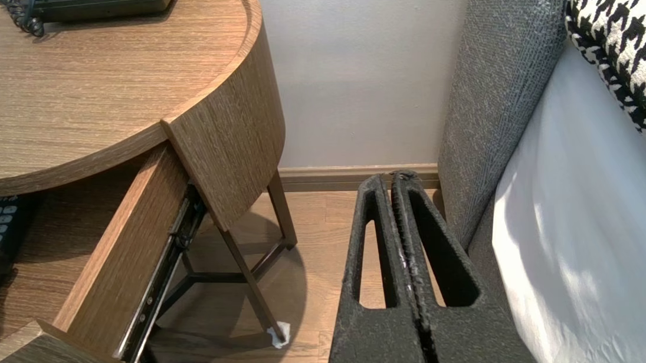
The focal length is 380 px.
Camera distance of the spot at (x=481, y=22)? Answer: 14.6 in
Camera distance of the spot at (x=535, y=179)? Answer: 10.9 in
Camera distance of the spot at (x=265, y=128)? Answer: 12.1 in
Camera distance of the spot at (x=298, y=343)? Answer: 29.9 in
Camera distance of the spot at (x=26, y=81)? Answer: 11.9 in
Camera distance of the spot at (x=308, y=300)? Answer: 32.1 in
